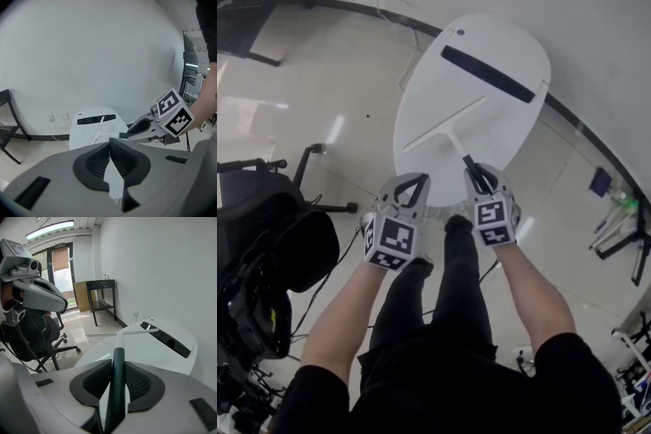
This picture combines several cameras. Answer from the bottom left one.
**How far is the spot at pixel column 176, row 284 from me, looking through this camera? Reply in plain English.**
The camera sees the spot at pixel column 176, row 284 at a depth of 0.29 m.

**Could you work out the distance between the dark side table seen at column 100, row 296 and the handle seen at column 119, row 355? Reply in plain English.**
A straight line from the dark side table seen at column 100, row 296 to the handle seen at column 119, row 355 would be 2.19 m long.

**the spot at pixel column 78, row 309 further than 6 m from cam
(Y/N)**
N

